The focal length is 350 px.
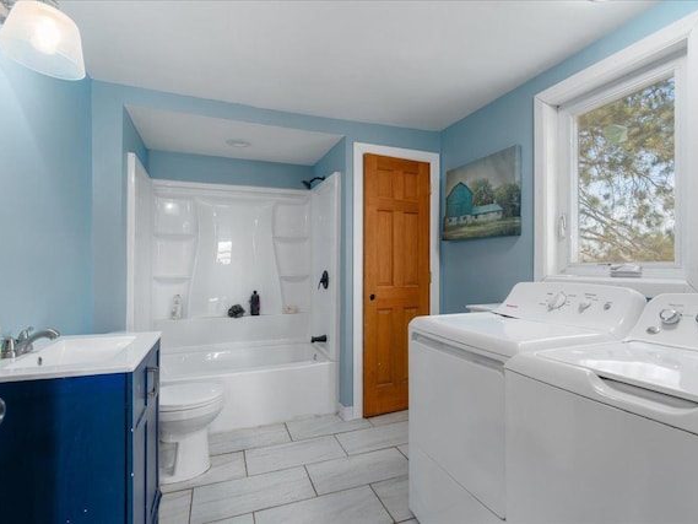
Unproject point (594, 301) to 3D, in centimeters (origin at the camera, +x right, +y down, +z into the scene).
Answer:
(100, 16, 142)

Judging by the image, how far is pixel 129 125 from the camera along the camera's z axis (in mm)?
2409

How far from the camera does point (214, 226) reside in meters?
3.50

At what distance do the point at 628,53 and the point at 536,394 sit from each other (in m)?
1.69

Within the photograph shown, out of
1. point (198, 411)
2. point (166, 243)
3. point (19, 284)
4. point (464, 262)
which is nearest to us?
point (19, 284)

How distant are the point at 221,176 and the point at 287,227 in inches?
32.2

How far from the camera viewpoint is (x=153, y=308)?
3.29 metres

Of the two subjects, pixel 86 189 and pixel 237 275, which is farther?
pixel 237 275

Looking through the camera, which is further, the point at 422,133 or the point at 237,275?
the point at 237,275

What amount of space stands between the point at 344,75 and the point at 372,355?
2014mm

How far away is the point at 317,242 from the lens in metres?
3.50

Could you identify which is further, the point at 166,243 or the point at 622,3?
the point at 166,243

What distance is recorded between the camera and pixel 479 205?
2.53 metres

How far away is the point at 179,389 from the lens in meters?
2.12

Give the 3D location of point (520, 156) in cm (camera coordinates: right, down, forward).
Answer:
(109, -67, 221)

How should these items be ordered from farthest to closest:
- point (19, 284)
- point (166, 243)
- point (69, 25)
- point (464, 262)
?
point (166, 243) > point (464, 262) > point (19, 284) > point (69, 25)

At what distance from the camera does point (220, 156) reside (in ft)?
11.2

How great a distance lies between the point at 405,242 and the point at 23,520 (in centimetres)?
255

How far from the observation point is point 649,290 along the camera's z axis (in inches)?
61.0

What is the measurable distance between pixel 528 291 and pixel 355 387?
156 cm

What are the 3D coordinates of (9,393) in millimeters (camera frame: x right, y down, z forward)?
(-1011, 391, 1038)

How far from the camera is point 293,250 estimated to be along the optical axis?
3759mm

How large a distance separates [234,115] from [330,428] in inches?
93.2
